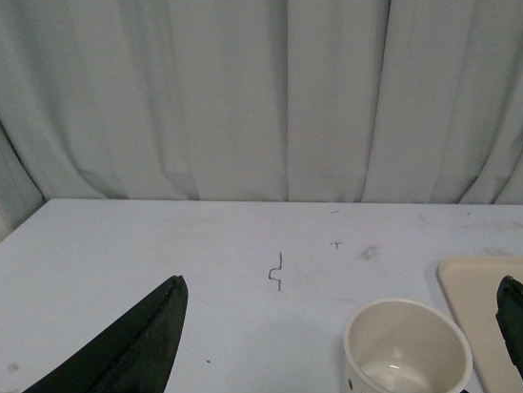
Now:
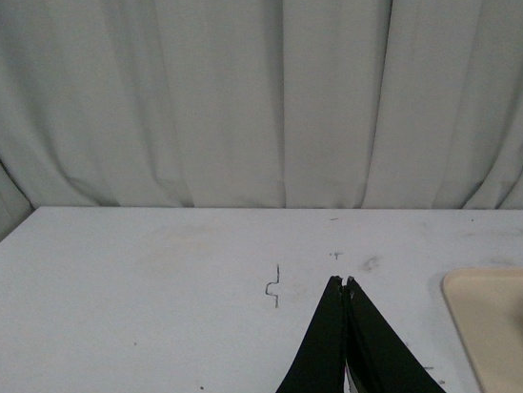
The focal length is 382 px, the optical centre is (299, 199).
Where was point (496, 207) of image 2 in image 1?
[491, 202]
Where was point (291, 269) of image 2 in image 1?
[294, 257]
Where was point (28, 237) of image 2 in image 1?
[40, 226]
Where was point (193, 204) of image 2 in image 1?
[199, 197]
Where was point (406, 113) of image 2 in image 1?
[403, 109]
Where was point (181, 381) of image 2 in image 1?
[189, 355]
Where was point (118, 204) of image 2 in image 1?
[127, 197]
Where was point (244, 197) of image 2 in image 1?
[248, 191]
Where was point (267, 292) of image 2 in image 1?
[270, 277]
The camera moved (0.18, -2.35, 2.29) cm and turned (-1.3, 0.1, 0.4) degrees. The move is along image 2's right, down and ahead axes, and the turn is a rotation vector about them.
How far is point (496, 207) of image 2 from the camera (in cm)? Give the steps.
Match in image 1: (491, 202)
Lens distortion: small
With the camera's turn undone = (491, 202) rotated by (1.3, -0.1, -0.4) degrees = (490, 192)
Disparity in y = 192 - 207 = -15 px
Pixels from centre = 192 - 199 = -7 px
Depth = (focal length * move down - pixels from centre * move ahead) / disparity = (382 * (-2.35) - (-7) * 2.29) / (-15) = (-897.7 - (-16.03)) / (-15) = -881.67 / (-15) = 58.8 cm
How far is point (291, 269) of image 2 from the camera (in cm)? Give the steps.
Match in image 1: (294, 257)
Lens distortion: small
With the camera's turn undone = (294, 257) rotated by (1.3, -0.1, -0.4) degrees = (294, 248)
Disparity in y = 248 - 269 = -21 px
Pixels from centre = 248 - 199 = 49 px
Depth = (focal length * move down - pixels from centre * move ahead) / disparity = (382 * (-2.35) - 49 * 2.29) / (-21) = (-897.7 - 112.21) / (-21) = -1009.91 / (-21) = 48.1 cm
